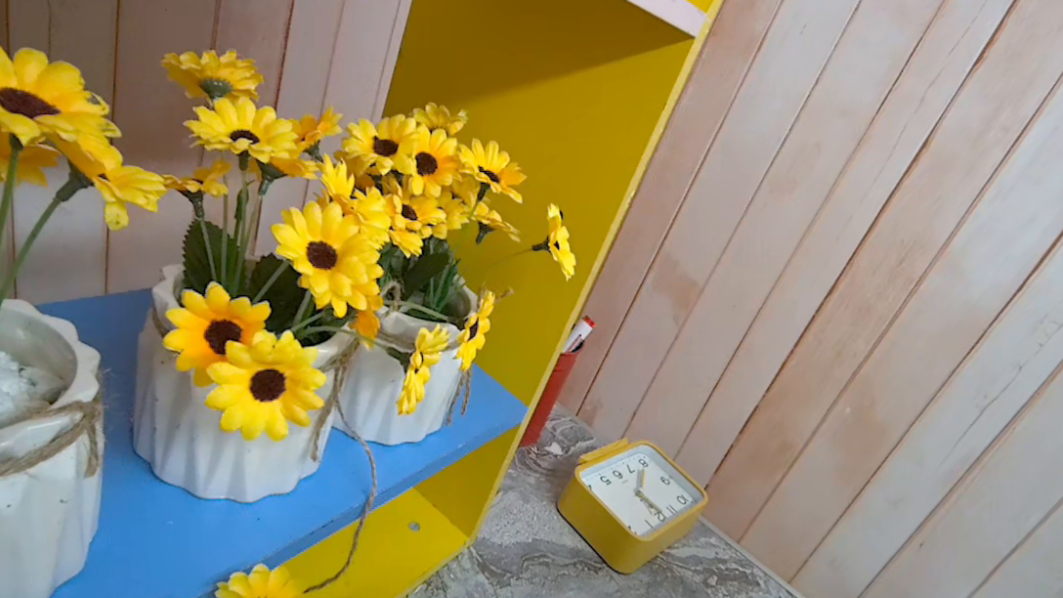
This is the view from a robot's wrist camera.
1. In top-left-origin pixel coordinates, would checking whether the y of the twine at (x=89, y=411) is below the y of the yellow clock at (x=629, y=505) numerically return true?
yes
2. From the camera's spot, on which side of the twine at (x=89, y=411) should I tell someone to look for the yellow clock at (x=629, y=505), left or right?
right
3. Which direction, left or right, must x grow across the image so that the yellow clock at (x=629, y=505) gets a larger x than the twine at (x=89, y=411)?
right
